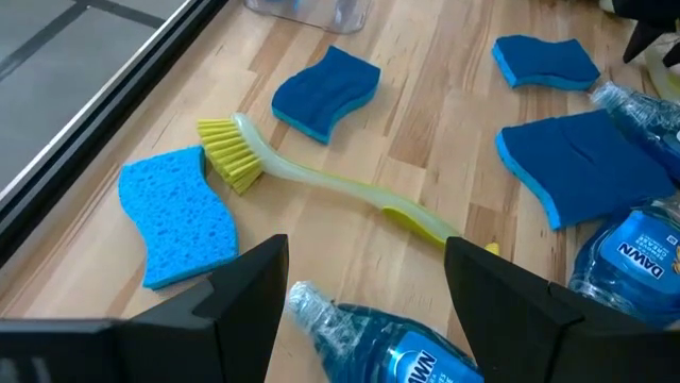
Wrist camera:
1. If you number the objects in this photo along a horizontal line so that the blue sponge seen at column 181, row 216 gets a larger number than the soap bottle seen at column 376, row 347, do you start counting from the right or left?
Right
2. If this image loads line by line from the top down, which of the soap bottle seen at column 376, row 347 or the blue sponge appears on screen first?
The blue sponge
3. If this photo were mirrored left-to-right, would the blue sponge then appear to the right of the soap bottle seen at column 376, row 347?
Yes
